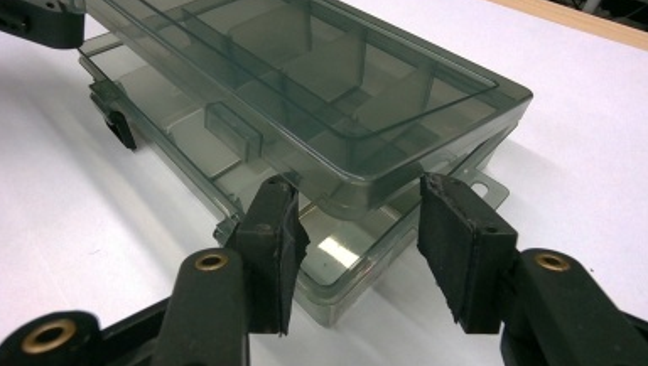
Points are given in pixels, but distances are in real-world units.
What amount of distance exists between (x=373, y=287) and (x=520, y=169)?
0.363ft

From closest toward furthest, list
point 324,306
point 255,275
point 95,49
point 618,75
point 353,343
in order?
point 255,275, point 324,306, point 353,343, point 95,49, point 618,75

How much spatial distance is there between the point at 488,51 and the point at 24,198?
0.307m

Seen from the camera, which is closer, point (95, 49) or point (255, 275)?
point (255, 275)

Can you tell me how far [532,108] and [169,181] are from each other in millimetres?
223

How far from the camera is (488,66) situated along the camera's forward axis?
0.261m

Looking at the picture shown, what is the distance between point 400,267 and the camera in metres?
0.163

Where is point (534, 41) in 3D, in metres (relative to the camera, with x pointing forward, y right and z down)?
(0.282, 0.165, -0.111)

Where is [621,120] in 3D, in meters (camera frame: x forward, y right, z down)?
(0.224, 0.186, -0.039)

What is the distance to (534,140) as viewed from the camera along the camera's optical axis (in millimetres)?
214

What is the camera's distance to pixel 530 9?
366 millimetres

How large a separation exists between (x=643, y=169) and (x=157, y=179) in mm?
265

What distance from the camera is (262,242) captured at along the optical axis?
73mm

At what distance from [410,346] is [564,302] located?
0.095 meters

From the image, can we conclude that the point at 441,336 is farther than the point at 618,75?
No

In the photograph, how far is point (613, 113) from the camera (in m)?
0.228

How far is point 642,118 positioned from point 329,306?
24.5cm

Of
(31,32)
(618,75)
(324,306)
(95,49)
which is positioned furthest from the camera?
(618,75)

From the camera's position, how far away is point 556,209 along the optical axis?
0.183 m

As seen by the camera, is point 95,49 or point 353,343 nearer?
point 353,343

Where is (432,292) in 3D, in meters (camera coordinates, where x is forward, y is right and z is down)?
(0.156, 0.046, 0.047)

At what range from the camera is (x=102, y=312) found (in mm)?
148

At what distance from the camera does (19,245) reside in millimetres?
168
